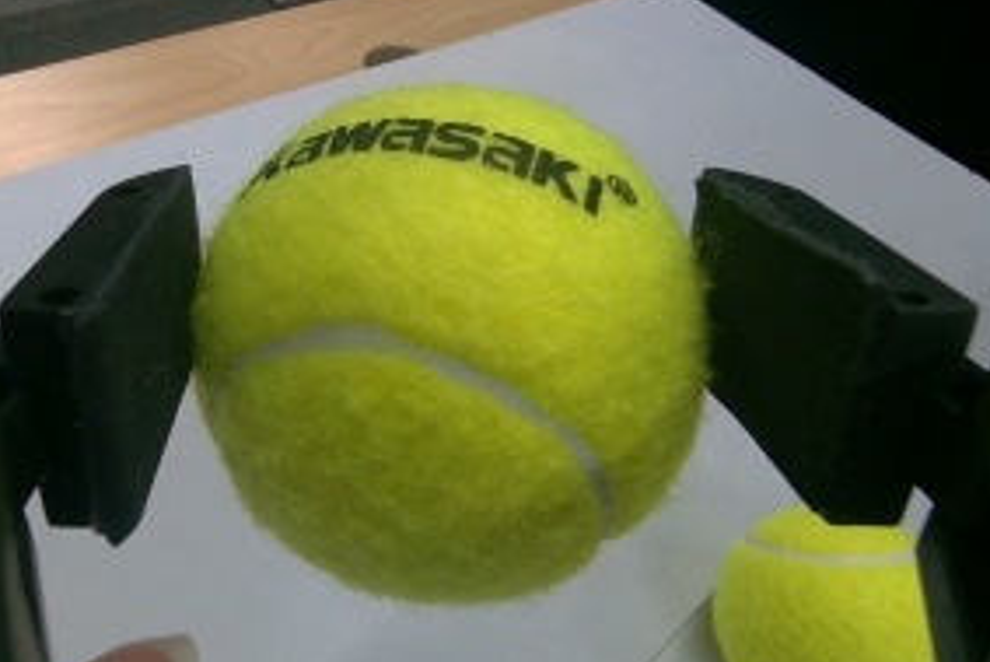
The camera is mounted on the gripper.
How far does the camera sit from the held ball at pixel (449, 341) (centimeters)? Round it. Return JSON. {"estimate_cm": 7}
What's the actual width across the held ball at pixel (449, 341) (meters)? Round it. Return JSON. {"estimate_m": 0.05}
